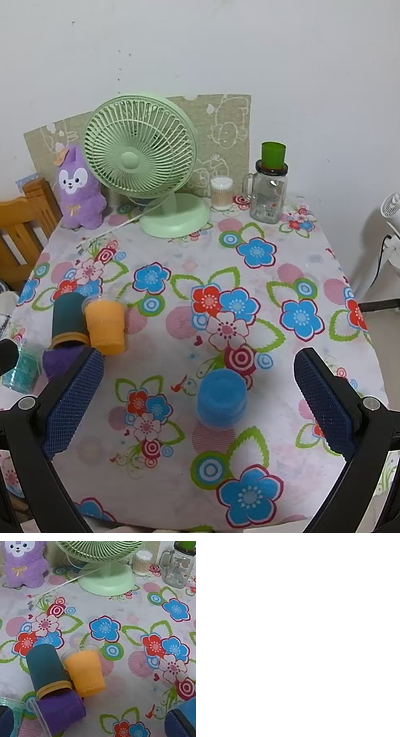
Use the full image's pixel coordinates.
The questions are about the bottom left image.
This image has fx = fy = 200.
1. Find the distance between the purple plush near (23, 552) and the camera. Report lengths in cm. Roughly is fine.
47 cm.
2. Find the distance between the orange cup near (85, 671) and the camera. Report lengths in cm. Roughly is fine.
34 cm.
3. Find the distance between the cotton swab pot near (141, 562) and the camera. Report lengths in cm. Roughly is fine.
55 cm.
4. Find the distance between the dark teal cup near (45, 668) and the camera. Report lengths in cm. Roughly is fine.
35 cm.
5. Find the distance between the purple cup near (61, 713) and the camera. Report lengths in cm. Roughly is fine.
30 cm.
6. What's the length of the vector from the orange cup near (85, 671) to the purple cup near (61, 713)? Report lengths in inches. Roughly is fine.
3 in.
